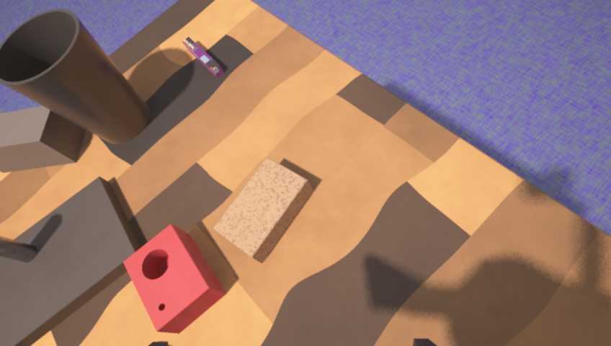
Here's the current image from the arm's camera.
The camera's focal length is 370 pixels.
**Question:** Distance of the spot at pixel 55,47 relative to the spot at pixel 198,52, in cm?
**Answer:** 13 centimetres.

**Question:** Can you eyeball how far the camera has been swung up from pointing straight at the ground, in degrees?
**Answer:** 29 deg.

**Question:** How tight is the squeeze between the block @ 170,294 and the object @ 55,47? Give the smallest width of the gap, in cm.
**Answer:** 13 centimetres.

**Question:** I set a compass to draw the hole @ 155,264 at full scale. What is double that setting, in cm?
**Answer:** 2 centimetres.

